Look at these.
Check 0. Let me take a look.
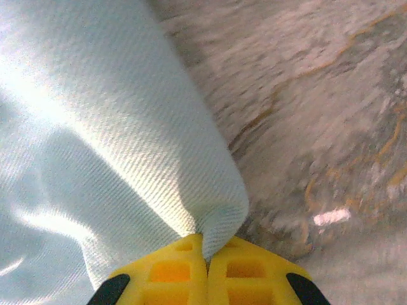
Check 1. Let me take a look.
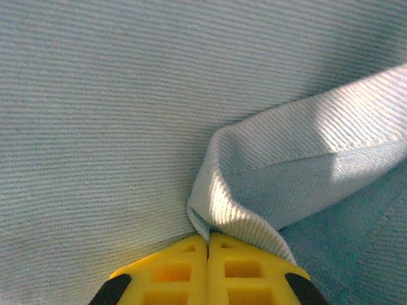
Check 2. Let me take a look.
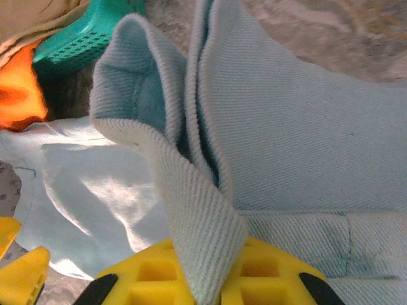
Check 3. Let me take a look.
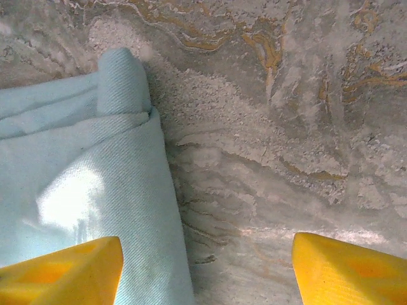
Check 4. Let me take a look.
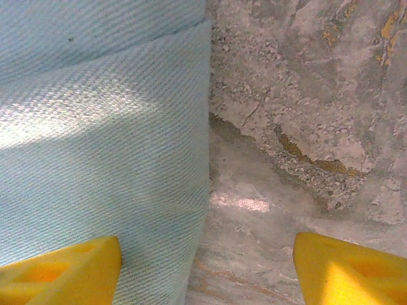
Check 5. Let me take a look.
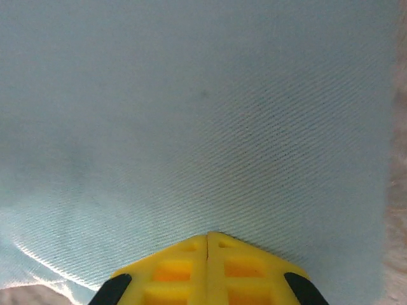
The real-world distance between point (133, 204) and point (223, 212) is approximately 0.038 meters.
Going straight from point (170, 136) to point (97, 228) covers 0.050 meters.
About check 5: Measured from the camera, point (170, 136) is 0.101 meters away.
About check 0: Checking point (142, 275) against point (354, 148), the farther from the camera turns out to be point (354, 148).
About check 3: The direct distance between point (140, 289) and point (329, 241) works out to 0.125 meters.
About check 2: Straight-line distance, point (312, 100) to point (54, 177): 0.347 meters.
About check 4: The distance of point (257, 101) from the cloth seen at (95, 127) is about 0.058 meters.
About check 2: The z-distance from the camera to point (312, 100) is 0.160 meters.
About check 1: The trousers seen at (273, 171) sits 0.089 meters from the camera.
